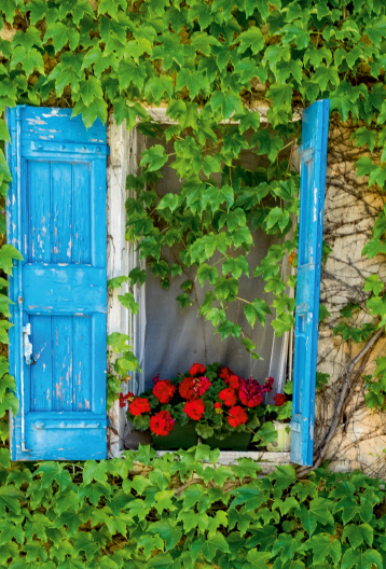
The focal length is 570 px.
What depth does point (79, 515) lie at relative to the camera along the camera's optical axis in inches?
121

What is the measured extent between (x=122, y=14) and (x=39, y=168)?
0.88m

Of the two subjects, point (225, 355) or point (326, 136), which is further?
point (225, 355)

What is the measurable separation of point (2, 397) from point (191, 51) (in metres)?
2.01

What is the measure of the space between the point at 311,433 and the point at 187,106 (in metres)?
1.74

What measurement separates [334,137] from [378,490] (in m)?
1.92

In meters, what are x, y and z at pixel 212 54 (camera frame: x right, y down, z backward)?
(0.10, -1.18, -2.88)

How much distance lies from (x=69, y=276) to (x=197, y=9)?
1508mm

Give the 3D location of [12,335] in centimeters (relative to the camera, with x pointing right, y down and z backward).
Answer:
(-94, 26, -300)

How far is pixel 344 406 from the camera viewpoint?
3.25m

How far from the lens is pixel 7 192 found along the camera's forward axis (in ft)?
9.56

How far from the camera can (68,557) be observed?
3127mm

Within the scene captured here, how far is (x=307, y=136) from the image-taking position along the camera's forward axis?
2.84 m

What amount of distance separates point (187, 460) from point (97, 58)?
6.85 ft

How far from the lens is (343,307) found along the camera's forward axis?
3.21m

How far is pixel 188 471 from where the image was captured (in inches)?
120

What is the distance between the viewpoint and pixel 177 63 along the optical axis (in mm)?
2839

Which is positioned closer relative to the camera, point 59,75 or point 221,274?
point 59,75

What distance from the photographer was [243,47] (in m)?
2.84

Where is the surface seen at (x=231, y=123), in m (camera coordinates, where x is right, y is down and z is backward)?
(0.21, -0.91, -3.18)
